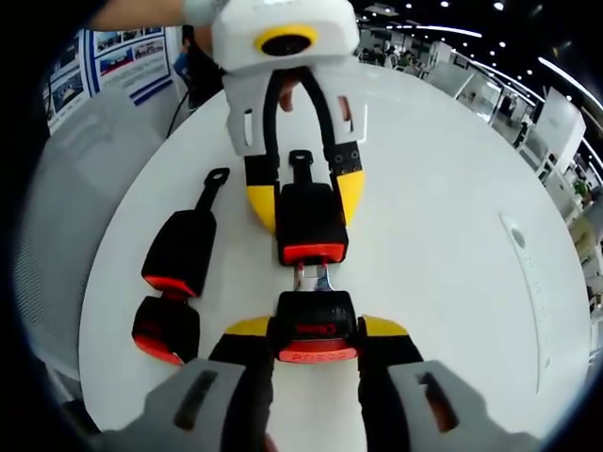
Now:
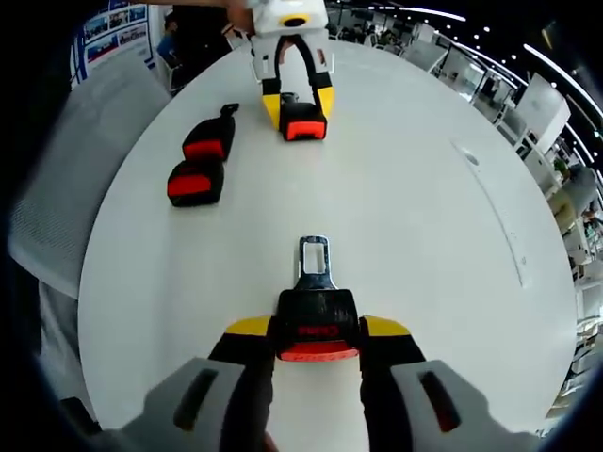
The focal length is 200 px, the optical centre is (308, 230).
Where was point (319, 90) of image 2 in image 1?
[340, 178]
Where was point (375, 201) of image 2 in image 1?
hidden
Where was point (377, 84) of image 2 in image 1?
[411, 126]
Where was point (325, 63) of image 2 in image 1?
[351, 123]
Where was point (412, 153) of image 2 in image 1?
[460, 261]
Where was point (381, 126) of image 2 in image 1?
[423, 213]
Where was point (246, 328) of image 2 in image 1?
on the gripper
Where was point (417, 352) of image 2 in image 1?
on the gripper
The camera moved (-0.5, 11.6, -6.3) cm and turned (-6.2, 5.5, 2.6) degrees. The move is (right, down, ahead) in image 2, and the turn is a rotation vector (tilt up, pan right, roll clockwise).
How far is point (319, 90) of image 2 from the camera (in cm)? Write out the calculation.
Match in image 1: (340, 178)
Lens distortion: too large to triangulate
Estimated depth ~ 20.1 cm
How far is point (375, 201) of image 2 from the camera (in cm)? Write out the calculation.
Match in image 1: hidden, so can't triangulate
Estimated depth ~ 18.7 cm
